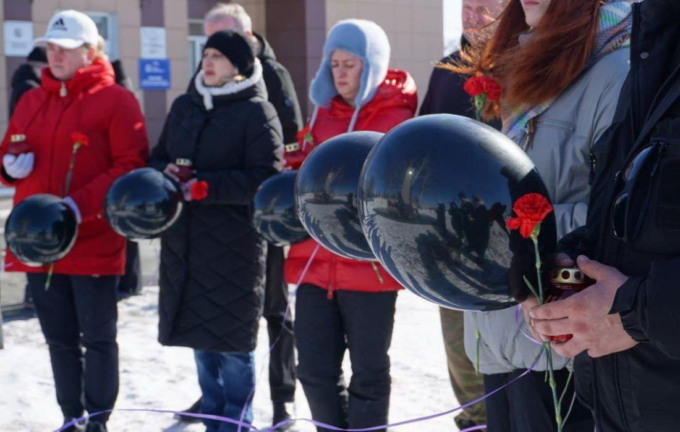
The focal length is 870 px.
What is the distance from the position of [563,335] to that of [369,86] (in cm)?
204

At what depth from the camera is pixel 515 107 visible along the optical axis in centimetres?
219

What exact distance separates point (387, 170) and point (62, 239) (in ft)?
7.27

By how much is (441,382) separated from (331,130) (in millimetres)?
1704

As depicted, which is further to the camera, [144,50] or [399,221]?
[144,50]

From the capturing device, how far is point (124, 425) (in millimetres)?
3992

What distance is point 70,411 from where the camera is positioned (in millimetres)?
3836

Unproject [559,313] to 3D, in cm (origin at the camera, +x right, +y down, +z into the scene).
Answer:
(39, 17, 152)

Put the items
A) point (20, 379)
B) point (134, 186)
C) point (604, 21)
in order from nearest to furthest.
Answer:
point (604, 21), point (134, 186), point (20, 379)

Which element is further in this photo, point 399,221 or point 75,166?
point 75,166

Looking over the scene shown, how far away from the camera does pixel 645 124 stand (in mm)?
1541

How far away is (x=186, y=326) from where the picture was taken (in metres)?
3.70

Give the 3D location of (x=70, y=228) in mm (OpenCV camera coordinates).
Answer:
(-1107, 49, 3553)

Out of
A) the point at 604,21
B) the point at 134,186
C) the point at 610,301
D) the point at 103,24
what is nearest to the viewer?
the point at 610,301

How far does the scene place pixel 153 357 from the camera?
499 centimetres

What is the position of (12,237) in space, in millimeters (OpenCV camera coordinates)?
(-1343, 90, 3545)

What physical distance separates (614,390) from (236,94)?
2494mm

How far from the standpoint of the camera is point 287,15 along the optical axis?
53.1 feet

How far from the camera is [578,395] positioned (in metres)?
1.74

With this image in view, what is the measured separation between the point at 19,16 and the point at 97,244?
11.7m

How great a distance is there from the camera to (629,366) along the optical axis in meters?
1.55

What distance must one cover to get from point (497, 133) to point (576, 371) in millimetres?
504
